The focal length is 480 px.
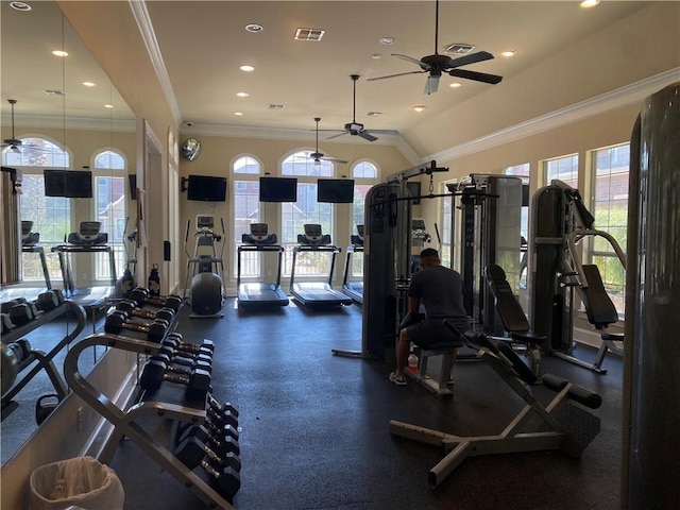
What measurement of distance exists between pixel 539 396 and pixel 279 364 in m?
2.52

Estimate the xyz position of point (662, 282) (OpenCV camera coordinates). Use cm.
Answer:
(83, 7, 124)

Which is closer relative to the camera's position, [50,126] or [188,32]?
[50,126]

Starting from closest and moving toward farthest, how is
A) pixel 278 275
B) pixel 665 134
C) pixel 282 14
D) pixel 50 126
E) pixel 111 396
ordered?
pixel 665 134 → pixel 50 126 → pixel 111 396 → pixel 282 14 → pixel 278 275

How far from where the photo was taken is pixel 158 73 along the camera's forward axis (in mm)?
6074

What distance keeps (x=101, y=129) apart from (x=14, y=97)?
4.09 feet

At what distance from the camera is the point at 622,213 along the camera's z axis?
5.88m

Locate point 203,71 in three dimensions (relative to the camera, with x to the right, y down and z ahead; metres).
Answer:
(-1.83, -2.45, 6.39)

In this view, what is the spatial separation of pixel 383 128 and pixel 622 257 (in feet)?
20.6

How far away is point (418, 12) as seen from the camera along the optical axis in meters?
4.52

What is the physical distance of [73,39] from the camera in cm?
247

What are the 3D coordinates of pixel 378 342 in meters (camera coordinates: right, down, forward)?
(0.42, 0.96, 5.24)

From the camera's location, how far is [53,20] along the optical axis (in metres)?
2.17

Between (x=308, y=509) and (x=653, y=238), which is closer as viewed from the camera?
(x=653, y=238)

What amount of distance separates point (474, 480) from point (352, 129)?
17.9ft

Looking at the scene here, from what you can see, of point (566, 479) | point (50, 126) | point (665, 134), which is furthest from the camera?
point (566, 479)

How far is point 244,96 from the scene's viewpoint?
762 centimetres

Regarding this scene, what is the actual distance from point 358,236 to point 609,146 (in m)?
4.63

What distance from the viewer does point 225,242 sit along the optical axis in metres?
9.97

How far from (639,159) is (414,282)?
2.89 m

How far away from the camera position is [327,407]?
12.7ft

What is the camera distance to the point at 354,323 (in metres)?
7.27
